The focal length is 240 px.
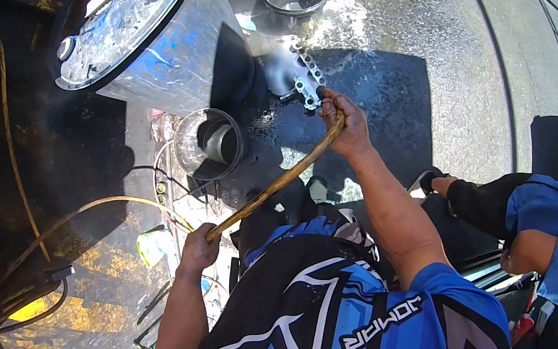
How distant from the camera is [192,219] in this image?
1.425m

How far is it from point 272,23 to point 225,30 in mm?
662

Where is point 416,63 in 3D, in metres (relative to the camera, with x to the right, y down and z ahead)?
(0.854, -0.708, 1.210)

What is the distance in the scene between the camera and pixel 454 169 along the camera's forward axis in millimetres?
1228

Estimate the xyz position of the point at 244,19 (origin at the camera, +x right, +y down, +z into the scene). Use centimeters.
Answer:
(-20.2, -97.9, 128.2)

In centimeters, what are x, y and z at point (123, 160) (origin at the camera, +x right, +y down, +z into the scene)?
(-83.0, -9.0, 109.5)

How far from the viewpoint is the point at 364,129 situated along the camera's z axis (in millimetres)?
398

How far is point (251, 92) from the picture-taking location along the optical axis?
1329mm

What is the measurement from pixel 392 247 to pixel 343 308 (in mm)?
196

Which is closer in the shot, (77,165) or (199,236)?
(199,236)

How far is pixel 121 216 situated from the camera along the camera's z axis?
1053 millimetres

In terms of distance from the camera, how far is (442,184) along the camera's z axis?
951 mm

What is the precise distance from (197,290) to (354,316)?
1.193ft

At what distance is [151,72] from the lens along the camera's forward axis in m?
0.537

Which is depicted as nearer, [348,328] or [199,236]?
[348,328]

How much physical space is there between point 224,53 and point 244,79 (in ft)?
1.710

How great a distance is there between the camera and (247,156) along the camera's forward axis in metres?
1.358

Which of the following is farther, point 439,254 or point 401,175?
point 401,175

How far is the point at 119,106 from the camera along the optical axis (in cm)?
104.6

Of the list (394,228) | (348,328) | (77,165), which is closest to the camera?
(348,328)

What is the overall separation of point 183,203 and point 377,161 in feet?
4.193

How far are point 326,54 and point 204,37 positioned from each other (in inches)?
35.00

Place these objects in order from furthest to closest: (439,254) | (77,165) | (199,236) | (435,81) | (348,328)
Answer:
(435,81), (77,165), (199,236), (439,254), (348,328)
